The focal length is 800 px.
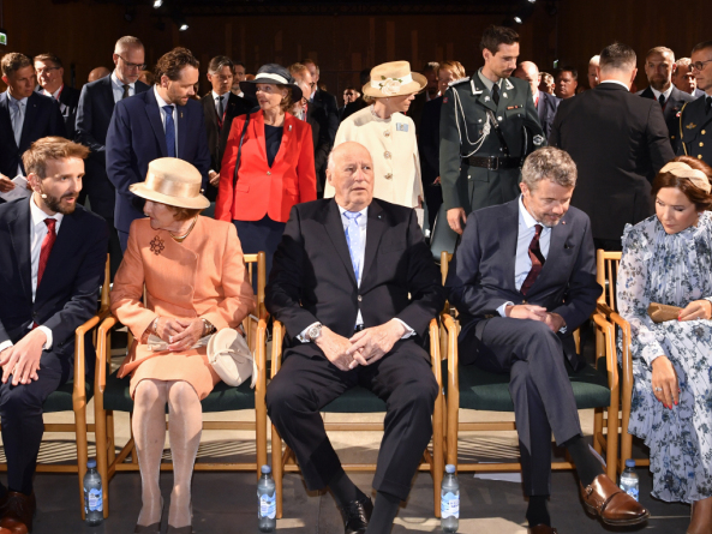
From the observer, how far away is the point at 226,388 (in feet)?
9.83

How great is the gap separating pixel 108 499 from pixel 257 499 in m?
0.57

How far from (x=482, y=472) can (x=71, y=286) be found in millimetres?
1831

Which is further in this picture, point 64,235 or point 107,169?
point 107,169

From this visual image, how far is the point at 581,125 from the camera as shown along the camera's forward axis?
13.5ft

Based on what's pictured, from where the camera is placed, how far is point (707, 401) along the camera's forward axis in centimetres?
287

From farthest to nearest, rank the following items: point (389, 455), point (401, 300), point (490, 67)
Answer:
point (490, 67), point (401, 300), point (389, 455)

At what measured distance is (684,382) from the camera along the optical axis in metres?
2.90

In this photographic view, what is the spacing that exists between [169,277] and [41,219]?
1.81 feet

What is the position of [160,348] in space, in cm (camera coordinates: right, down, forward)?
(-73, 31, 300)

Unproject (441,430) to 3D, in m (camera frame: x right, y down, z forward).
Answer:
(0.31, 0.60, 2.94)

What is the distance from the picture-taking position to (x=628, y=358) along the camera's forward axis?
9.60 ft

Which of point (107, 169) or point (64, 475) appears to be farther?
point (107, 169)

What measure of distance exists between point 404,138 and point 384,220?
1.10 meters

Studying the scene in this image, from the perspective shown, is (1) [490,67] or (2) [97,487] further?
(1) [490,67]

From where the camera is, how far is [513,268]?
3165 millimetres

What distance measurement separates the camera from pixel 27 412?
2.81m

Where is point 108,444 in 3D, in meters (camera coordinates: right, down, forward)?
(-1.03, 0.74, 3.33)

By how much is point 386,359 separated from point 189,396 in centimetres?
72

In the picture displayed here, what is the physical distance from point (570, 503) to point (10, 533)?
6.67ft

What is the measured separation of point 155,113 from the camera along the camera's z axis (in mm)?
4132

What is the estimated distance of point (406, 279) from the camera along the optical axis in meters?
3.20

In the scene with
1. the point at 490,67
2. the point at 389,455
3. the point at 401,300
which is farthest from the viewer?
the point at 490,67
